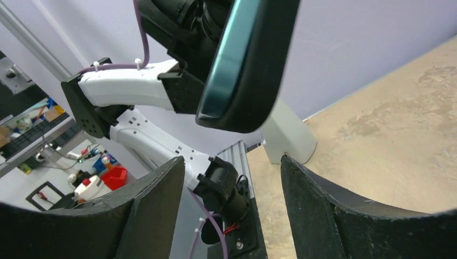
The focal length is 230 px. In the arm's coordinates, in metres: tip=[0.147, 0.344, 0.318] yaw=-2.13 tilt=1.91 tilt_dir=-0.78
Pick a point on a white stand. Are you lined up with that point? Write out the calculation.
White stand: at (291, 140)
Going straight down, the gripper lands: below the image
Offset right in the image ≈ 0.042 m
Offset up in the image ≈ 0.354 m
Image right, in the arm's axes = (cos(yaw), sin(yaw)) = (cos(-2.13), sin(-2.13)) = (-0.531, -0.848)
Image up, in the arm's axes = (-sin(yaw), cos(yaw)) = (0.848, -0.531)
Move = offset right × image right + offset up × image up = 0.042 × (-0.531, -0.848) + 0.354 × (0.848, -0.531) = (0.278, -0.224) m
Target = tip + move = (0.147, 0.344) + (0.278, -0.224) = (0.425, 0.120) m
Length of the move = √(0.278² + (-0.224)²) = 0.357 m
Lined up (within 0.02 m)? 0.357 ≥ 0.02, so no
